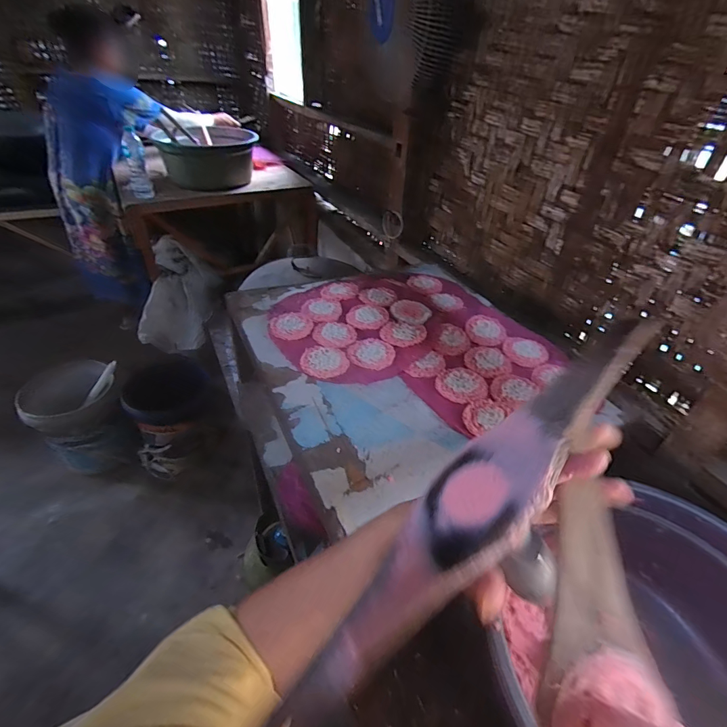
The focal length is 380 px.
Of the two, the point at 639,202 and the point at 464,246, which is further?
the point at 464,246

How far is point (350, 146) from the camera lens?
1586 millimetres

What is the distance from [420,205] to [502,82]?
1.397 feet

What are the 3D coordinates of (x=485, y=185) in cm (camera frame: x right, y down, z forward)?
(31.8, -46.7, 100.8)

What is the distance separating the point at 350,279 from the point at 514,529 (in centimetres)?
77.1

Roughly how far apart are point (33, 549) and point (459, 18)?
80.57 inches

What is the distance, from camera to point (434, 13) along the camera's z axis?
0.863 meters

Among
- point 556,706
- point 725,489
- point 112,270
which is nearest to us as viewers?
point 556,706

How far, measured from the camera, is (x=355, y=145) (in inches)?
61.64

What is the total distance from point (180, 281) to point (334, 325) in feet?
3.757

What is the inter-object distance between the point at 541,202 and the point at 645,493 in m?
0.640

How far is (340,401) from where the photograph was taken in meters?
0.598

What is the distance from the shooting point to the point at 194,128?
66.63 inches

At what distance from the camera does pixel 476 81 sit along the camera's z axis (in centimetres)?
94.1

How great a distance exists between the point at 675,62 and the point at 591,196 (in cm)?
21.9

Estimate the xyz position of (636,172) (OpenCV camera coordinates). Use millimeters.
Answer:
(490, -342, 689)

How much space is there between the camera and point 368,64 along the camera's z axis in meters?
1.365

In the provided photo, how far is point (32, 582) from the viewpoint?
4.037ft

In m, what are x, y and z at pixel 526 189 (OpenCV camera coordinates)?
(0.385, -0.410, 0.905)

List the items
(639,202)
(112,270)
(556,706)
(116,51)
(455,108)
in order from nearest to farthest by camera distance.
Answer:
(556,706), (639,202), (455,108), (116,51), (112,270)

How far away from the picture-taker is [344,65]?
147.5cm

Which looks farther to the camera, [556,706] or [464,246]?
[464,246]

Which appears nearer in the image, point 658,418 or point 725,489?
point 725,489
